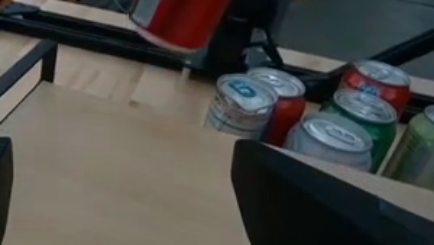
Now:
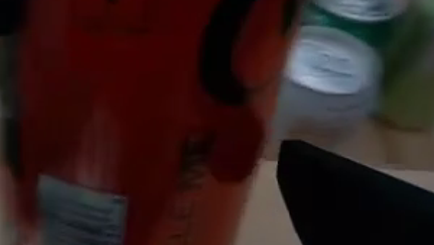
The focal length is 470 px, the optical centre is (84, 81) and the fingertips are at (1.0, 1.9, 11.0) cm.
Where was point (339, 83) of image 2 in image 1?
[344, 145]
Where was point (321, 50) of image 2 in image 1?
[336, 127]
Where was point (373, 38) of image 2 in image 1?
[374, 134]
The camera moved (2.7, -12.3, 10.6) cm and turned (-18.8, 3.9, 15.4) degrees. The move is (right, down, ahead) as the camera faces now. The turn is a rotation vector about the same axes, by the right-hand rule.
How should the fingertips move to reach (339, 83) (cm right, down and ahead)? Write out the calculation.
Same point in image 1: (344, 145)
Lens distortion: small
Corrected for the turn = (344, 145) rotated by (18.8, -3.9, -15.4) degrees = (298, -76)
Shift in y = -76 - 83 = -159 px
Pixels from centre = -76 - 81 = -157 px
Depth = (focal length * move down - pixels from centre * move ahead) / shift = (470 * (-12.3) - (-157) * 10.6) / (-159) = (-5781 - (-1664.2)) / (-159) = -4116.8 / (-159) = 25.9 cm
Right of the camera = (x - centre x) * depth / focal length = (339 - 84) * 25.9 / 470 = 14.1 cm
Down from the camera = (y - centre y) * depth / focal length = (83 - 81) * 25.9 / 470 = 0.1 cm
Offset = (right, down, depth) - fingertips = (14.1, 0.1, 25.9) - (1.0, 1.9, 11.0) = (13.1, -1.8, 14.9) cm
Is that point where the fingertips would close? no
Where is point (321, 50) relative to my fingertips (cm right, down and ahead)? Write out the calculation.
Same point in image 1: (336, 127)
Lens distortion: small
Corrected for the turn = (336, 127) rotated by (18.8, -3.9, -15.4) degrees = (289, -93)
Shift in y = -93 - 50 = -143 px
Pixels from centre = -93 - 81 = -174 px
Depth = (focal length * move down - pixels from centre * move ahead) / shift = (470 * (-12.3) - (-174) * 10.6) / (-143) = (-5781 - (-1844.4)) / (-143) = -3936.6 / (-143) = 27.5 cm
Right of the camera ≈ 14.0 cm
Down from the camera ≈ -1.9 cm
Offset = (right, down, depth) - fingertips = (14.0, -1.9, 27.5) - (1.0, 1.9, 11.0) = (13.0, -3.8, 16.5) cm
Is that point where the fingertips would close? no
